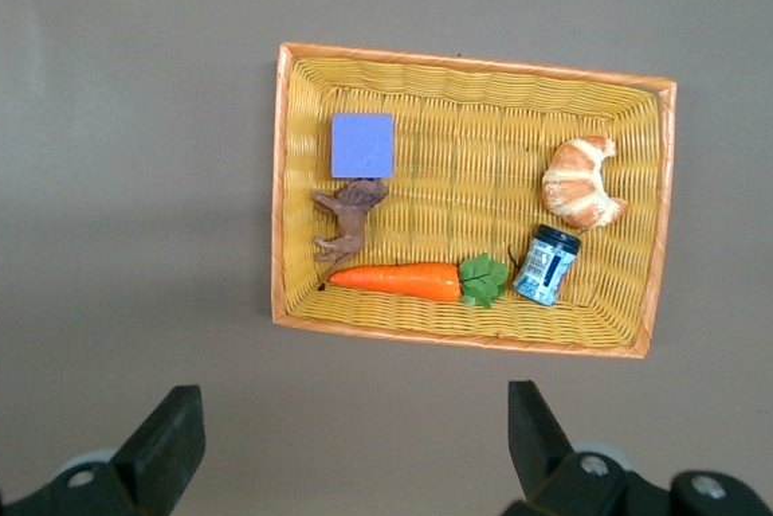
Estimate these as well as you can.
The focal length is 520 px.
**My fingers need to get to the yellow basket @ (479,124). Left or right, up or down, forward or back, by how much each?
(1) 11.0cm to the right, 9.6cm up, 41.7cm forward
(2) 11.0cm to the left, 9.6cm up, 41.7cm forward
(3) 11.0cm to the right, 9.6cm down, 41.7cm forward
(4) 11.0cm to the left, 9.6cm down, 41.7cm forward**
(1)

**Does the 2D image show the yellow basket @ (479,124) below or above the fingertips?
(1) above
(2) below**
(1)

